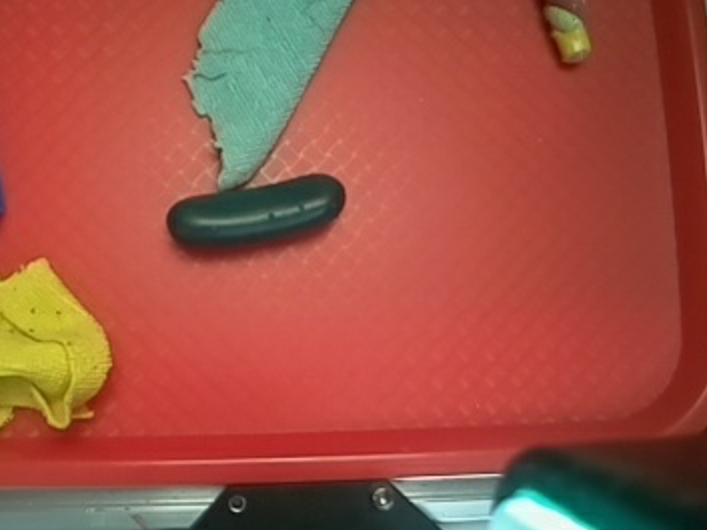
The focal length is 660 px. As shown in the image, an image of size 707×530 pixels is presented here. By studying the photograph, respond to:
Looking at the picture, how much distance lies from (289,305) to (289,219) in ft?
0.123

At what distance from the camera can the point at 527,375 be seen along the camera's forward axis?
0.293m

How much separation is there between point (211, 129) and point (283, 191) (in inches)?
1.78

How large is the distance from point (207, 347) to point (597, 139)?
7.75 inches

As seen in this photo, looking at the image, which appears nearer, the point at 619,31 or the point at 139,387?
the point at 139,387

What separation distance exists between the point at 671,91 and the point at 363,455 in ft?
0.710

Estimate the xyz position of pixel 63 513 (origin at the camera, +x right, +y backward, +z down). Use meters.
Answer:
(-0.118, -0.250, 0.102)

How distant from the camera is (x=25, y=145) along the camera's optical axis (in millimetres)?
268

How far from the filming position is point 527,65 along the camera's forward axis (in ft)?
1.025

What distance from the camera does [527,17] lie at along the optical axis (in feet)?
1.034

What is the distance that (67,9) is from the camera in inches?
10.96

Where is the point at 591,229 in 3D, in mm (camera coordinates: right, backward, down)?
(105, -307, -16)

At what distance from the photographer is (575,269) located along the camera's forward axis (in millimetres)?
303

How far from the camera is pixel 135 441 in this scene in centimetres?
25.7

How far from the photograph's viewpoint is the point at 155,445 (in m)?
0.257

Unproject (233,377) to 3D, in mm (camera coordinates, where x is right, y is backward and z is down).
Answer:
(-49, -270, 46)

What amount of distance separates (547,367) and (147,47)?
0.222 m

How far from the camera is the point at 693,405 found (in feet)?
0.949

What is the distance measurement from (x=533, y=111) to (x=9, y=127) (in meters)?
0.230
